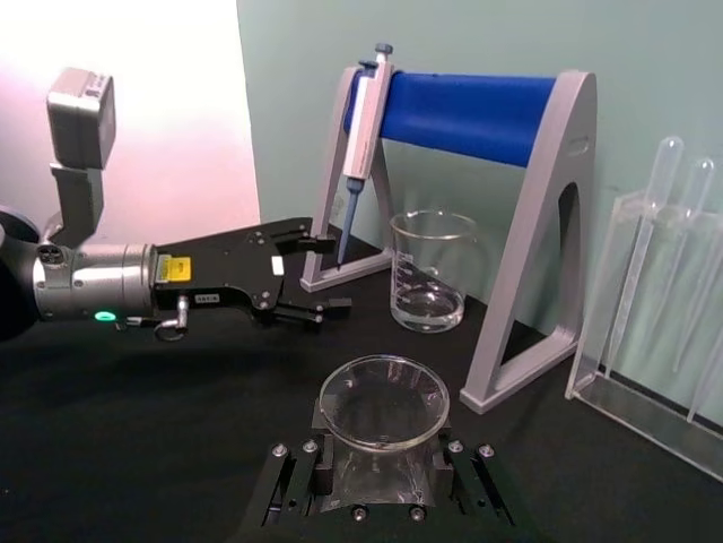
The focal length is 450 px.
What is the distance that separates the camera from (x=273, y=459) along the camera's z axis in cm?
14.3

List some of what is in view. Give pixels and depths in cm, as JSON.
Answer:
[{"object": "pipette", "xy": [364, 113], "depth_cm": 46.7}]

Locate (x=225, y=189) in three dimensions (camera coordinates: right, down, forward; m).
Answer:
(-0.324, -0.200, 1.080)

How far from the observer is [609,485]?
0.319 metres

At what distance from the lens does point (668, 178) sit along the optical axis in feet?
1.029

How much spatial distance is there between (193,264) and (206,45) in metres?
0.775

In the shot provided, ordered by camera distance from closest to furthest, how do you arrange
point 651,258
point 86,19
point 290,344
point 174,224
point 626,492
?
1. point 626,492
2. point 651,258
3. point 290,344
4. point 86,19
5. point 174,224

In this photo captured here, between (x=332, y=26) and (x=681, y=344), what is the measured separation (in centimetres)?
62.6

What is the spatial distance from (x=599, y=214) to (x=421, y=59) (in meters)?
0.291

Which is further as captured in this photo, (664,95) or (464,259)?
(464,259)

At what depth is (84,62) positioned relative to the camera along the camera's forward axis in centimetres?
83.5

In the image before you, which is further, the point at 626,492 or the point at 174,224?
the point at 174,224

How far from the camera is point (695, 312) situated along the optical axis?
14.37 inches

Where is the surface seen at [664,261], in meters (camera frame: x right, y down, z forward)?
(0.262, -0.008, 0.377)

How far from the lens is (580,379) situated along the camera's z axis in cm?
40.8

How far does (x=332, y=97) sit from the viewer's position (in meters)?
0.730

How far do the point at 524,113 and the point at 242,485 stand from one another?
353mm

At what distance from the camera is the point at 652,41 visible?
34.8 cm
